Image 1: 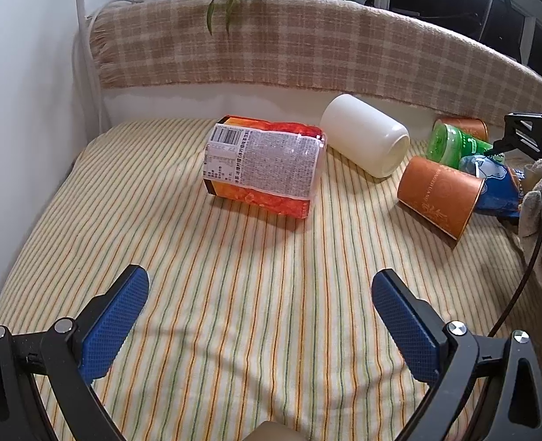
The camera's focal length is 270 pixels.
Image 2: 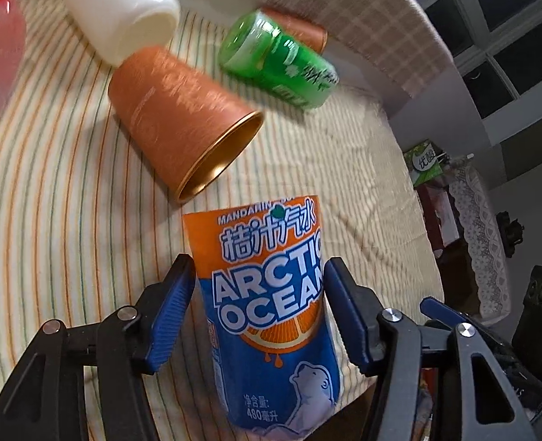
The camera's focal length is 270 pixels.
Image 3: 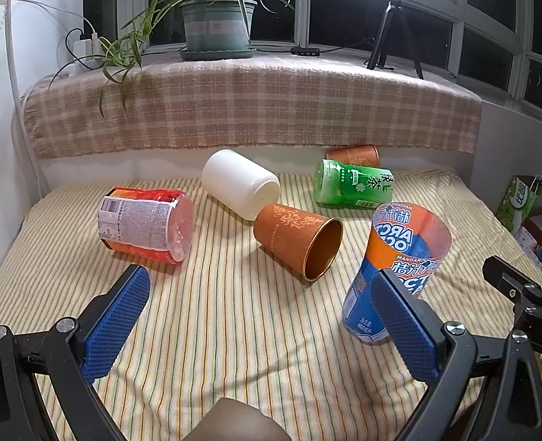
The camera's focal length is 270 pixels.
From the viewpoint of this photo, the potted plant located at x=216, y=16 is fourteen inches away.
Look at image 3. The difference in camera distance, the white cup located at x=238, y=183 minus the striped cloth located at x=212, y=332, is four inches.
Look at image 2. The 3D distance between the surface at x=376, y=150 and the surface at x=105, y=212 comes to fourteen inches.
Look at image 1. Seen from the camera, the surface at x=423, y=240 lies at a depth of nine inches.
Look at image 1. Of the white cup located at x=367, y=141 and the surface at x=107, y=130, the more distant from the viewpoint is the surface at x=107, y=130.
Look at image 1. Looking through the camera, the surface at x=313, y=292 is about eight inches away.
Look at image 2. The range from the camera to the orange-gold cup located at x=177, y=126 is five inches.
